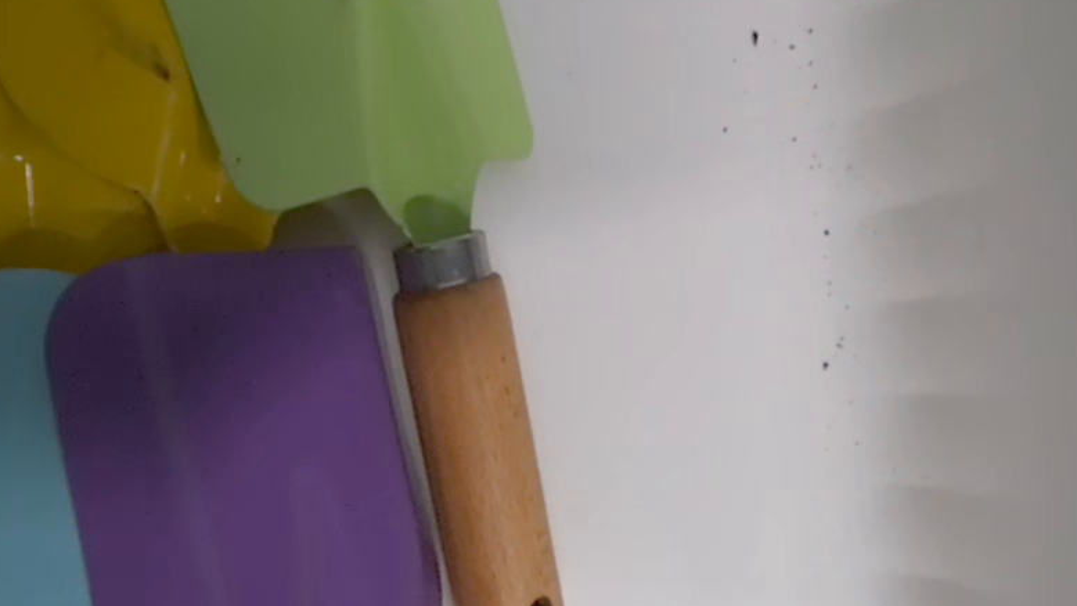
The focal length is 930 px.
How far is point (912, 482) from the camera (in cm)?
23.0
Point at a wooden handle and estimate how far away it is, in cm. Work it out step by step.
Pixel: (454, 329)
Edge pixels: (432, 498), (539, 477)
Size in pixels = √((539 - 432)² + (498 - 477)²) = 109 px
Actual size ≈ 2.1 cm
Distance from the camera = focal length × actual size / size in pixels = 930 × 2.1 / 109 = 17.9 cm
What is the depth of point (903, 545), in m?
0.234
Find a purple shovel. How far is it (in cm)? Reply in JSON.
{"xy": [223, 399], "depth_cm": 15.4}
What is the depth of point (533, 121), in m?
0.203
